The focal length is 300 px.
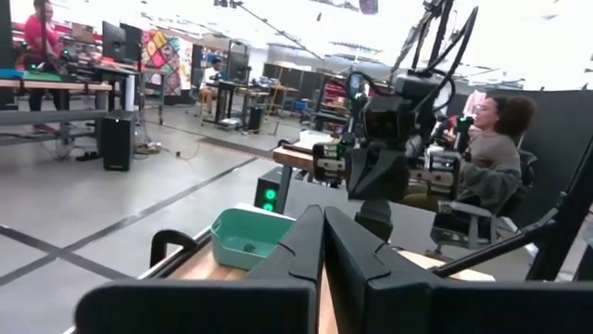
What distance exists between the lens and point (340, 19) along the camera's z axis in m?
5.087

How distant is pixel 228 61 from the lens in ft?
18.193

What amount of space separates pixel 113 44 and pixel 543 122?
5.304 metres

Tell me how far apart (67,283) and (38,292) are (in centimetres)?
12.0

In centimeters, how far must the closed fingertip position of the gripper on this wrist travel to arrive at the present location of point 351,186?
22.7

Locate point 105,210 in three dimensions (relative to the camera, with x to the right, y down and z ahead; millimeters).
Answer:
(-1617, 340, 2490)

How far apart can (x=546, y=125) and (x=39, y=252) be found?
4685 millimetres

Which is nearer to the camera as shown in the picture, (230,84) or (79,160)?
(79,160)

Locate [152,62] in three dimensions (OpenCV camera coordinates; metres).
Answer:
(-2.561, -1.872, 5.229)

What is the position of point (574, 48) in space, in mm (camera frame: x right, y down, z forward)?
(3629, -1587, 3912)

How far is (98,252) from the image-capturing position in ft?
6.375

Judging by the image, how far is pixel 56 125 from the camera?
3.542 meters

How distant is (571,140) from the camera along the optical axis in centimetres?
281.6

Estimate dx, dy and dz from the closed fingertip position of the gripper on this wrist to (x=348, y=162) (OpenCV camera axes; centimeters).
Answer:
(5.4, -2.7, 27.2)

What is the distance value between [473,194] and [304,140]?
1138 millimetres

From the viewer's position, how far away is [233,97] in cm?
622.9

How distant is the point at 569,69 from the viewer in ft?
13.057

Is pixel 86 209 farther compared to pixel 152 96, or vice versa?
pixel 152 96

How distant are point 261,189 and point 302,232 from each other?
91.30 inches

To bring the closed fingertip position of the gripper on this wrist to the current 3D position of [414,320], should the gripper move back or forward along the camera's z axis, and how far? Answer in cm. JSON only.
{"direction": "back", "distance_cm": 6.7}

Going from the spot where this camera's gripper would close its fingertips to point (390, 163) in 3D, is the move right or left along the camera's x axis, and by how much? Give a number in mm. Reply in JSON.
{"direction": "right", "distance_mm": 95}

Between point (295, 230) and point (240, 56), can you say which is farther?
point (240, 56)

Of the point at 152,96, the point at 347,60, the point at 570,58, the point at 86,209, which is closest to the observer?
the point at 86,209

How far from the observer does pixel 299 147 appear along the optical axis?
1964mm

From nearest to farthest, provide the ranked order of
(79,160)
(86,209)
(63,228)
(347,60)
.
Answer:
(63,228) → (86,209) → (79,160) → (347,60)

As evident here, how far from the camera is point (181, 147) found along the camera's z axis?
4.571m

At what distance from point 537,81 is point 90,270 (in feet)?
18.281
